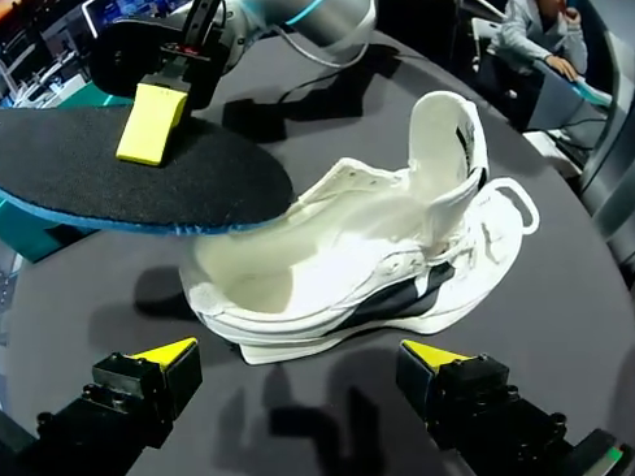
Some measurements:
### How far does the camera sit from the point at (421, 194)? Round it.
The point at (421, 194) sits about 18 cm away.

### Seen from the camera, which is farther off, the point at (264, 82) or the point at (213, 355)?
The point at (264, 82) is deeper.

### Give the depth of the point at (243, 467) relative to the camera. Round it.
The point at (243, 467) sits about 16 cm away.

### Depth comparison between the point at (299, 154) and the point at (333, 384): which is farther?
Probably the point at (299, 154).

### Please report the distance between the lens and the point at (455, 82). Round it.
45 cm or so.

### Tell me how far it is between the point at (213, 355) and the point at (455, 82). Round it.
Just about 61 cm.

